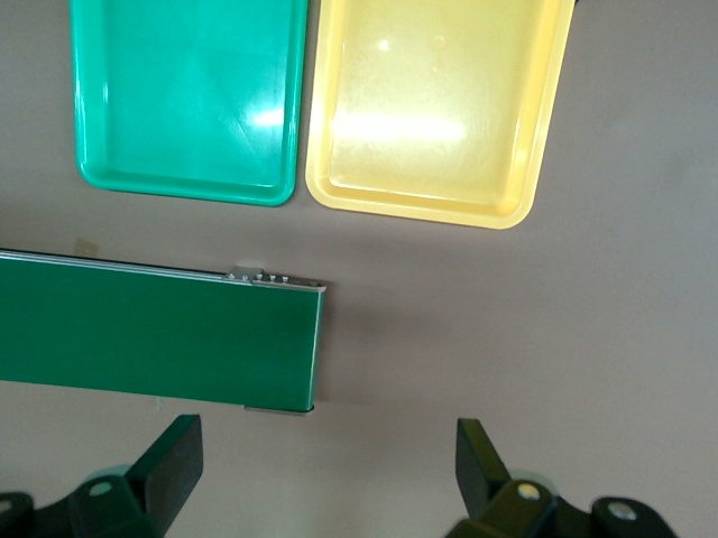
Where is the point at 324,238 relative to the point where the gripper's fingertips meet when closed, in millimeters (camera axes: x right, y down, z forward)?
(-35, -100, 374)

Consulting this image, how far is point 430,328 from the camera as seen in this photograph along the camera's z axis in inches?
22.20

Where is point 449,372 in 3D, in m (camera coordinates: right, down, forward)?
(0.117, 0.136, 0.578)

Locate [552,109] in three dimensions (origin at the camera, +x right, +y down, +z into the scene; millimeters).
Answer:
(222, -189, 502)

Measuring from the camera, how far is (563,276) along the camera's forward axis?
0.548 metres

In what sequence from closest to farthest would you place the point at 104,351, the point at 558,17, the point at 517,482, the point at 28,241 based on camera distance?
the point at 517,482 → the point at 558,17 → the point at 104,351 → the point at 28,241

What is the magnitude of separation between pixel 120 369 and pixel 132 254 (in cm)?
14.2

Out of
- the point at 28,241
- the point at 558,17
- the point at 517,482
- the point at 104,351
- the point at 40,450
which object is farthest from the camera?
the point at 40,450

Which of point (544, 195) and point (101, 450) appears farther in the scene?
point (101, 450)

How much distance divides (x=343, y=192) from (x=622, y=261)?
1.180 feet

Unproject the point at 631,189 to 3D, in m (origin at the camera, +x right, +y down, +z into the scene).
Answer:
(0.327, -0.098, 0.523)

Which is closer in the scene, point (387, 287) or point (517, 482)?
point (517, 482)

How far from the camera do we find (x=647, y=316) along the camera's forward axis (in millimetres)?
559

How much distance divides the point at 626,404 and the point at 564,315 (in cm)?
16.1

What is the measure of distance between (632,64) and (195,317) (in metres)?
0.575

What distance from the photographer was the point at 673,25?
0.483 metres

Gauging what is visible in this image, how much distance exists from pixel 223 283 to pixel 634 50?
533mm

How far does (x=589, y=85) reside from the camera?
49.7 centimetres

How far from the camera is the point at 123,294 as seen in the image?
0.483m

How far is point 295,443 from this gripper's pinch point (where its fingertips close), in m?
0.481

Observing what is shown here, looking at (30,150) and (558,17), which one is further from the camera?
(30,150)

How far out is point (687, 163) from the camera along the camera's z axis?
1.694 feet

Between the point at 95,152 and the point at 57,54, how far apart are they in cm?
11.5

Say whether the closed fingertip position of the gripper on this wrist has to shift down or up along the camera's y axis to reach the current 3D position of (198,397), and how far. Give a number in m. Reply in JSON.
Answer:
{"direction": "down", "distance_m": 0.090}

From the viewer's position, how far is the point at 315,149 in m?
0.491

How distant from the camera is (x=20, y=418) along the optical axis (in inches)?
23.43

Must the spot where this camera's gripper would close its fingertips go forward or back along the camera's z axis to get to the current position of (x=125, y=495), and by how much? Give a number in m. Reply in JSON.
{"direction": "back", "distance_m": 0.059}
